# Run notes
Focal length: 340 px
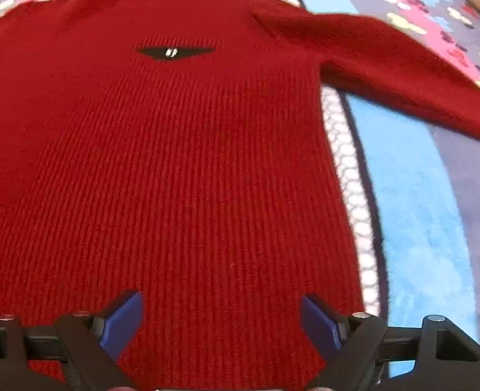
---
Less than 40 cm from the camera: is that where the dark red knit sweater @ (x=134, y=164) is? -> yes
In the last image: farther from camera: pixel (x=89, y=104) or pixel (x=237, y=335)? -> My answer is pixel (x=89, y=104).
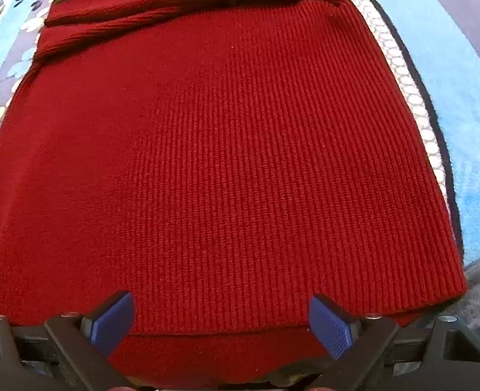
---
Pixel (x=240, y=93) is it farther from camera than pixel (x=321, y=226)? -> yes
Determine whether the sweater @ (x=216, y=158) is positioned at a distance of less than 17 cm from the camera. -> no
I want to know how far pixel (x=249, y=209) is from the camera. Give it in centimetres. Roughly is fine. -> I'd say 28 cm.
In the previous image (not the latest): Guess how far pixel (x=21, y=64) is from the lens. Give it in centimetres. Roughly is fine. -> Somewhere near 32 cm.
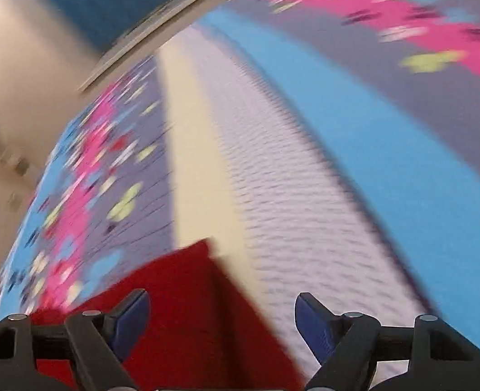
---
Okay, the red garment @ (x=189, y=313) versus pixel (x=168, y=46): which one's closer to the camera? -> The red garment @ (x=189, y=313), it seems.
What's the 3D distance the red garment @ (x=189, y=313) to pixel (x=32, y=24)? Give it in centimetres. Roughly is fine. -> Around 206 cm, point to point.
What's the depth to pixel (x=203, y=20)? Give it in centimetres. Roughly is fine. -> Maybe 120 cm.
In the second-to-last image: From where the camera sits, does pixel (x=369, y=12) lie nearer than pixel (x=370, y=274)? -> no
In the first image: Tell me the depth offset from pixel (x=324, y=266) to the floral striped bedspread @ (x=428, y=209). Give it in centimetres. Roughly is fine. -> 5 cm.
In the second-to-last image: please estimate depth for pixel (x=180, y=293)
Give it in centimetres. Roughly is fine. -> It's about 26 cm away.
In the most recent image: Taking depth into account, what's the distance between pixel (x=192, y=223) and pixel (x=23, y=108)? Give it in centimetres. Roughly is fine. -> Estimated: 185 cm.
